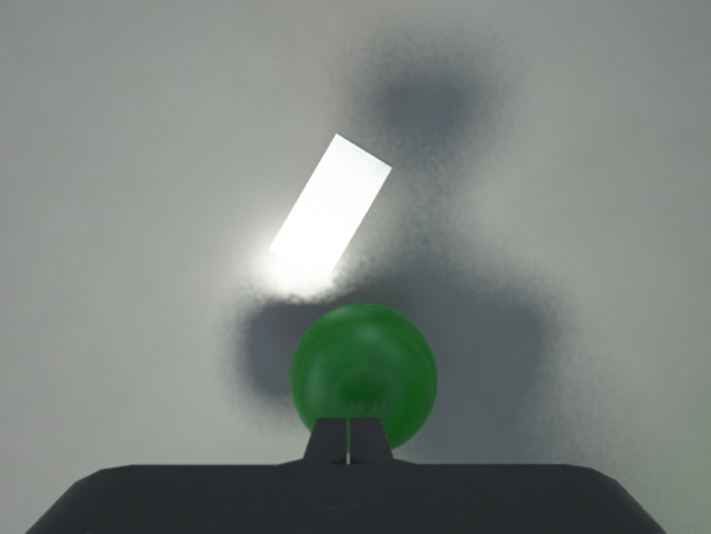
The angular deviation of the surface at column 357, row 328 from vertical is 36 deg.
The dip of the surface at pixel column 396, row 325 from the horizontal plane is 66 deg.
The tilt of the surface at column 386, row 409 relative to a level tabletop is 11 deg.
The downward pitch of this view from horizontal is 85 deg.
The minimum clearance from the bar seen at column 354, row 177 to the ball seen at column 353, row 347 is 0.018 metres.
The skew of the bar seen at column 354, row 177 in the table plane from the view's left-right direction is 59 deg.
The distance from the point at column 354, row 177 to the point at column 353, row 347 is 0.086 metres.
